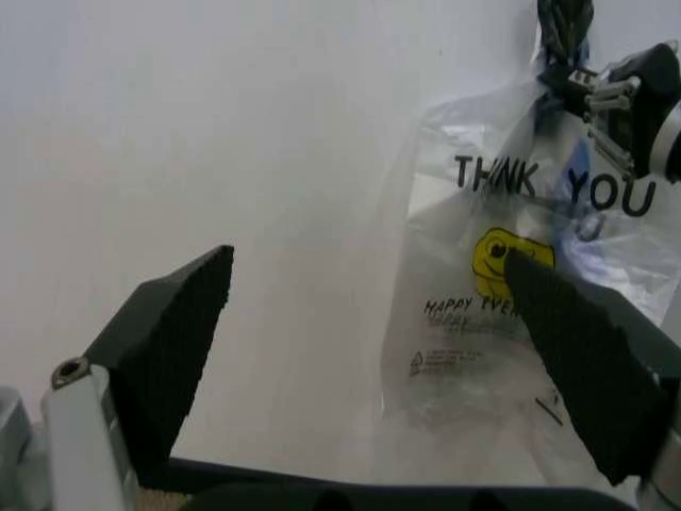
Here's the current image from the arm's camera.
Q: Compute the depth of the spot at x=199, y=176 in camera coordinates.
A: 45 cm
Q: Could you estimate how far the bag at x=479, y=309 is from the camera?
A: 41 cm
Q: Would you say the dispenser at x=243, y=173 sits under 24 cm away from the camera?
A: This photo doesn't show any dispenser.
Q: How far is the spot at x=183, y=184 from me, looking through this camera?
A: 45 cm
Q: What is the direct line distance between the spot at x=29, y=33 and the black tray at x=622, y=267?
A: I don't see the black tray anywhere in the frame.
